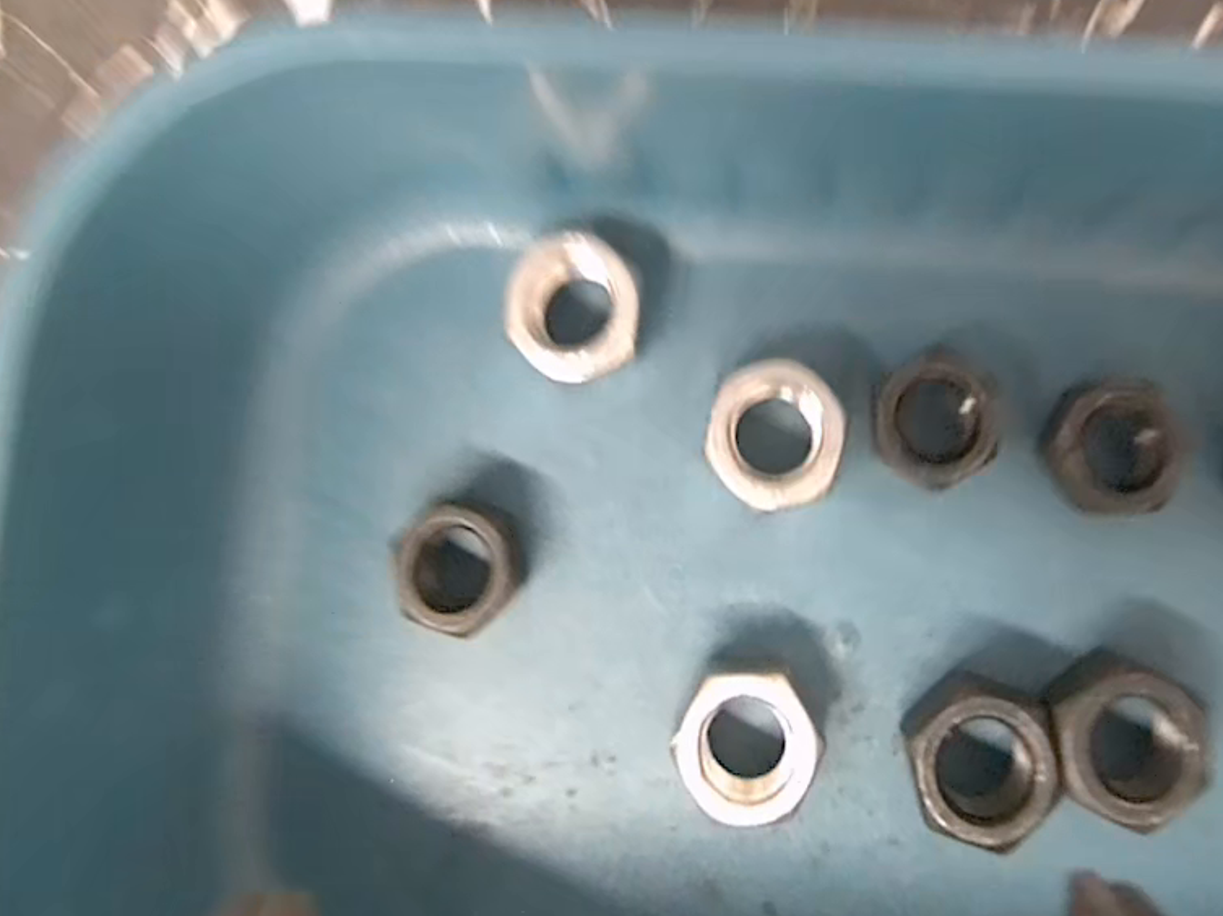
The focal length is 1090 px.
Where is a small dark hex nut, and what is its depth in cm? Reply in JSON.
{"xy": [1100, 682], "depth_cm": 18.3}
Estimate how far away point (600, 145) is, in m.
0.184
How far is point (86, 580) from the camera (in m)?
0.161
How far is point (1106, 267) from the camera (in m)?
0.198
